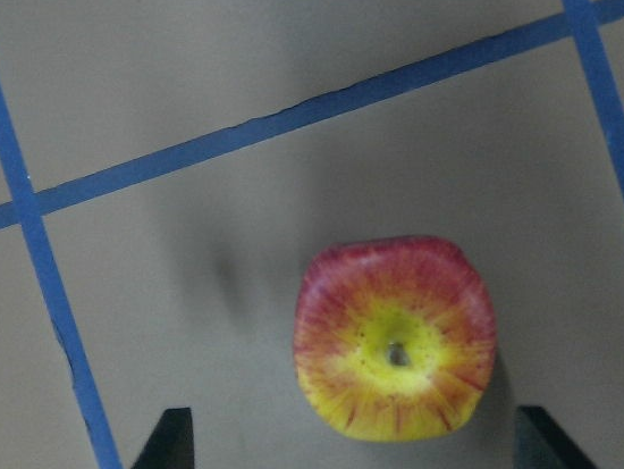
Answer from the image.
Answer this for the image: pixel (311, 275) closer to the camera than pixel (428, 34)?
Yep
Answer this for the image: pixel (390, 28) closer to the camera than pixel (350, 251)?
Nope
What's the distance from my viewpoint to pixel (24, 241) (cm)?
Roughly 22.3 centimetres
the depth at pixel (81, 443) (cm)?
Roughly 22.7 centimetres
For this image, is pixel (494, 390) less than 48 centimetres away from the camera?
Yep
